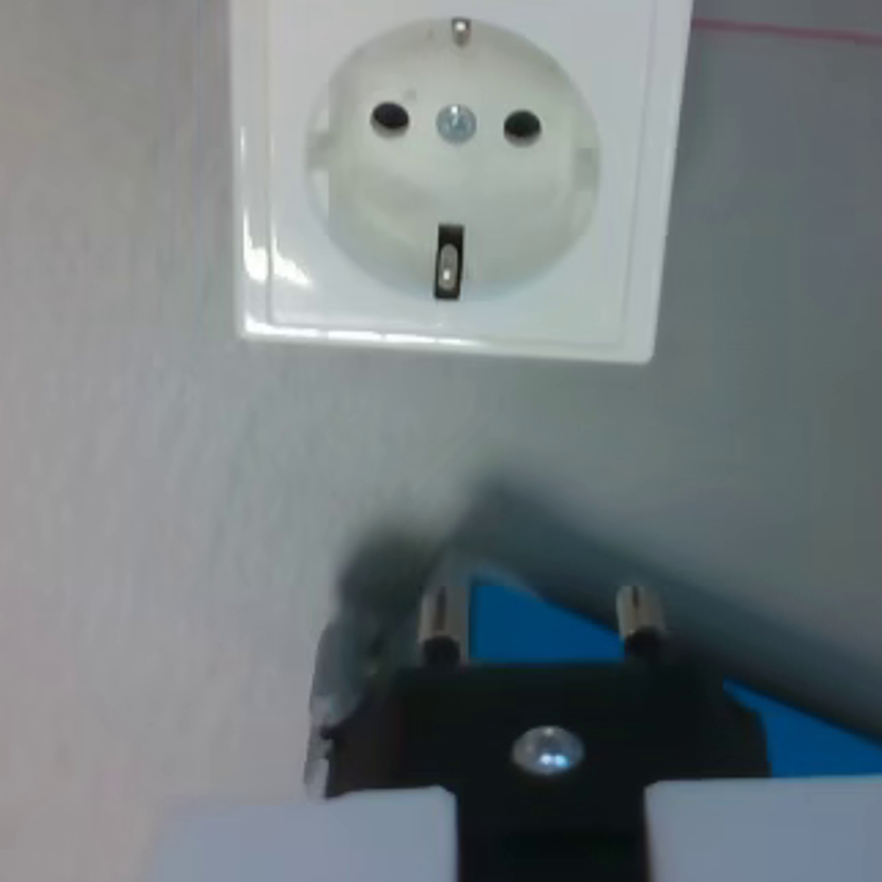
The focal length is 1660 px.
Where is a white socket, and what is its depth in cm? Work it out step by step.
Position in the image: (458, 26)
Endpoints: (234, 88), (677, 116)
Apparent size = sqrt((677 - 234)^2 + (116 - 88)^2) = 444 px
Physical size ≈ 5.9 cm
Distance from the camera = focal length * physical size / apparent size = 1660 * 5.9 / 444 = 22.1 cm
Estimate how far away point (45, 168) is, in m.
0.278
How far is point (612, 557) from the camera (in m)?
0.310
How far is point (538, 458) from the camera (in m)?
0.302
